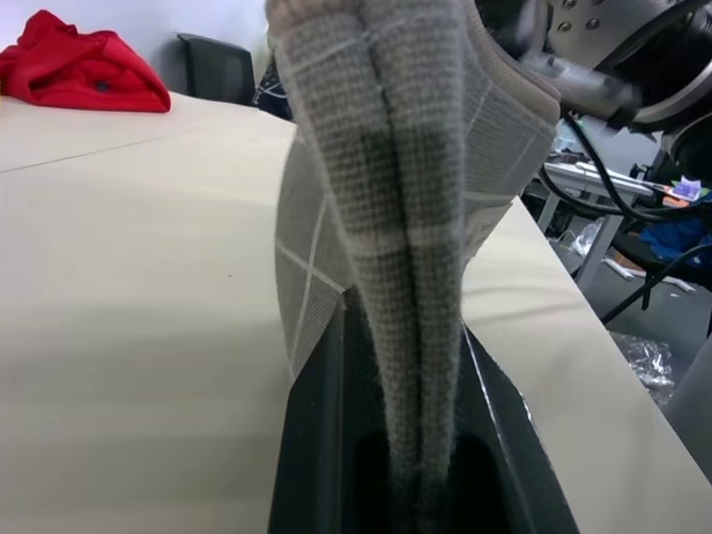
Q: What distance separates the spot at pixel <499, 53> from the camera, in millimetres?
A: around 95 mm
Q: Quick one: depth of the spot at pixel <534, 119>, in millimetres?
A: around 112 mm
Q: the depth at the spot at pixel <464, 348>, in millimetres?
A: around 71 mm
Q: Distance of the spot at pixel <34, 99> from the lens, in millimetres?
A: around 484 mm
